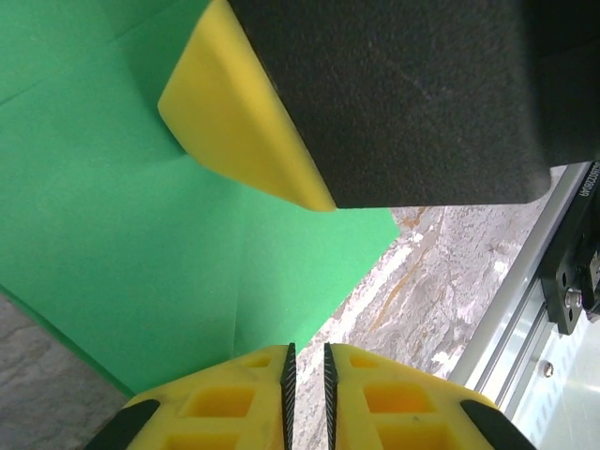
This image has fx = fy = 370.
Question: Which sits closer to the camera, the rail @ (525,310) or the spot at pixel (487,274), in this frame?
Answer: spot at pixel (487,274)

Question: the spot at pixel (201,219) vs the spot at pixel (307,383), which is further away
Answer: spot at pixel (307,383)

Question: What's the camera's distance to the spot at pixel (298,266)? (Unit: mm)
Answer: 109

Question: How much distance separates the camera from the spot at pixel (450,305)? (Unit: mm)
Answer: 167

Question: What is the depth value of the spot at pixel (475,180)? (Unit: mm)
Answer: 54

Question: Taking 60 mm as the threshold, is the spot at pixel (242,232) beyond it from the camera? Return a boolean.
Answer: true

Question: Using depth, how far is the spot at pixel (242,232) from the rail @ (525,310)? (Unit: mm)
Answer: 208

